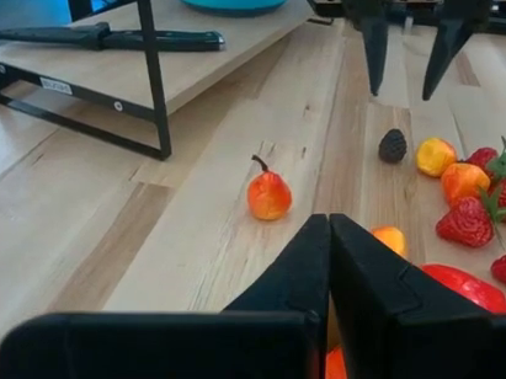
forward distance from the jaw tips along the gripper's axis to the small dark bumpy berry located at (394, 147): 217 mm.
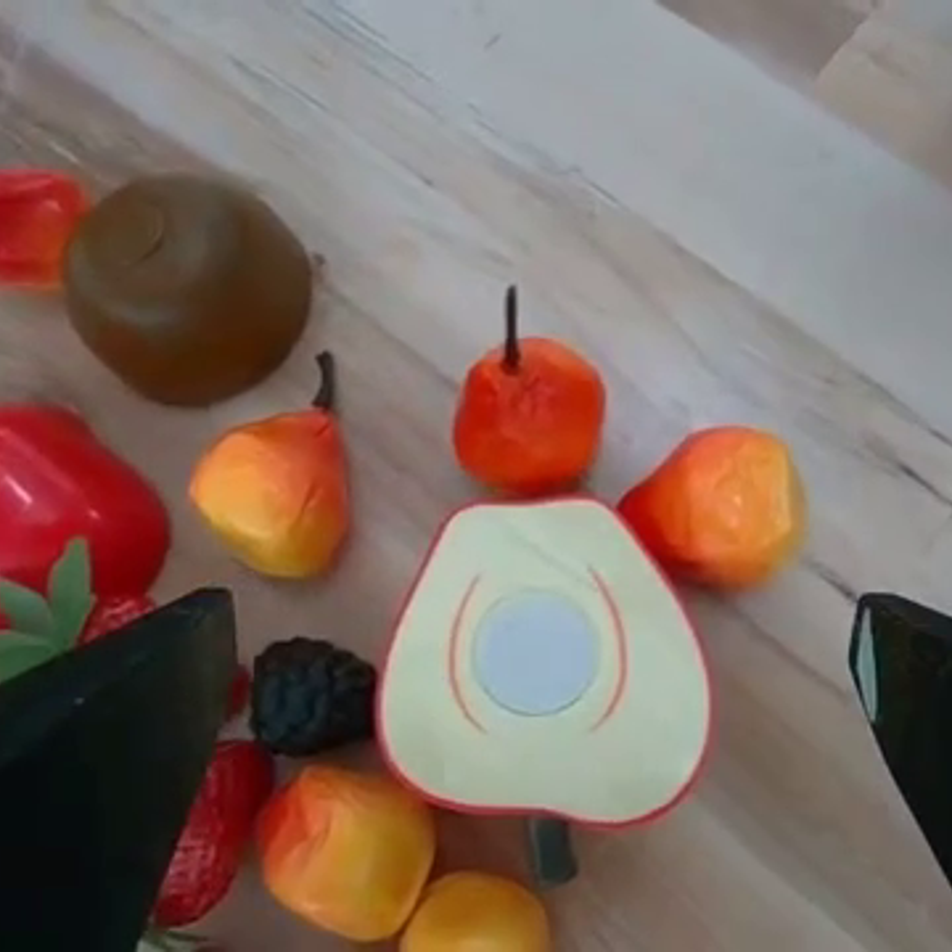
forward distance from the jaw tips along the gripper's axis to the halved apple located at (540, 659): 30 mm.
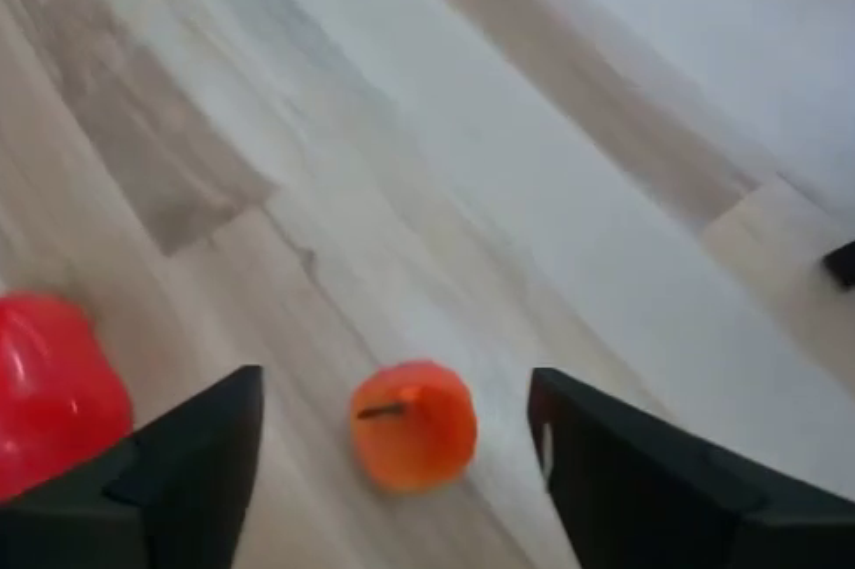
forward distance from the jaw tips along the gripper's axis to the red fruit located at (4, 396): 20 mm.
